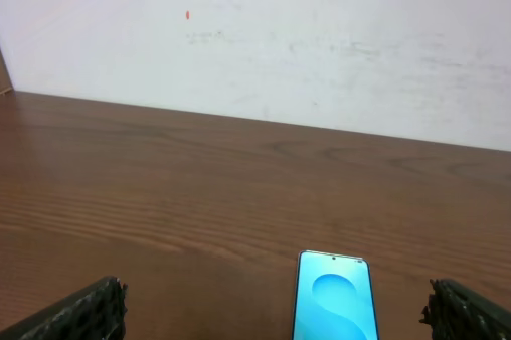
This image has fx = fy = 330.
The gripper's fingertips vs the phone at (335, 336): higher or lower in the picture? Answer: Higher.
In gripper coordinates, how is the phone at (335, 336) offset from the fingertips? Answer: 1.9 in right; 5.9 in down; 4.1 in forward.
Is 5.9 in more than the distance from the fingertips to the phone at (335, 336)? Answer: Nope.
